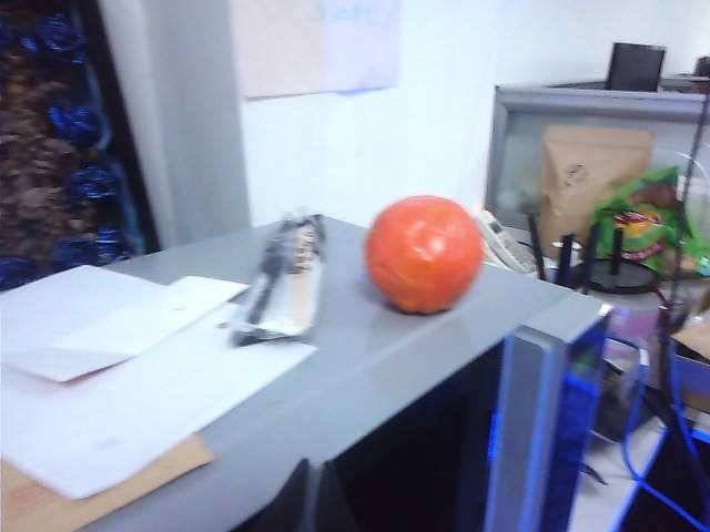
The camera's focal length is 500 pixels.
If you trim the photo inward from its left edge, which gets cut off first, the plastic-wrapped packet at column 280, row 304 or the brown card at column 33, row 509?
the brown card
Measuring horizontal pixel position from the image's left edge, is the brown card at column 33, row 509 nearer to that edge than the plastic-wrapped packet at column 280, row 304?
yes
Measuring distance in pixels from the image's bottom edge, which of the plastic-wrapped packet at column 280, row 304 or the brown card at column 33, row 509 is farther?
the plastic-wrapped packet
